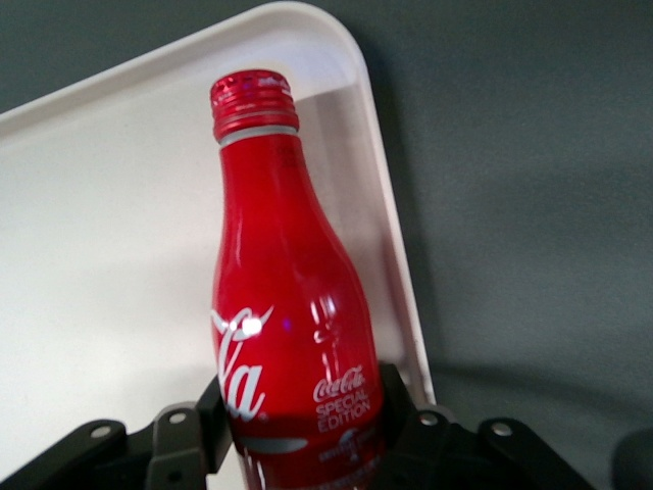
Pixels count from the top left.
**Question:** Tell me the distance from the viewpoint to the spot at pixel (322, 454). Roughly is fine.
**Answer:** 11 cm

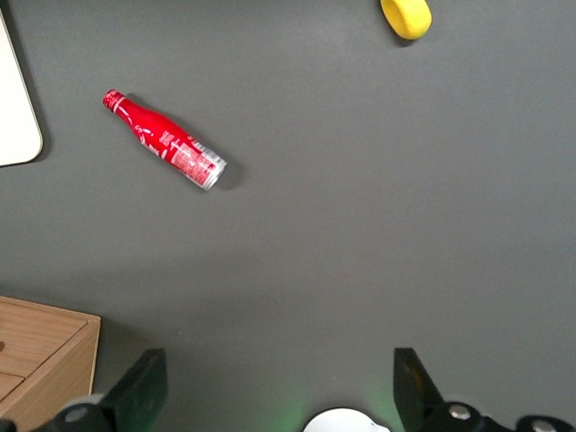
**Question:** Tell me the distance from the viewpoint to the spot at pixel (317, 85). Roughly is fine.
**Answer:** 57 cm

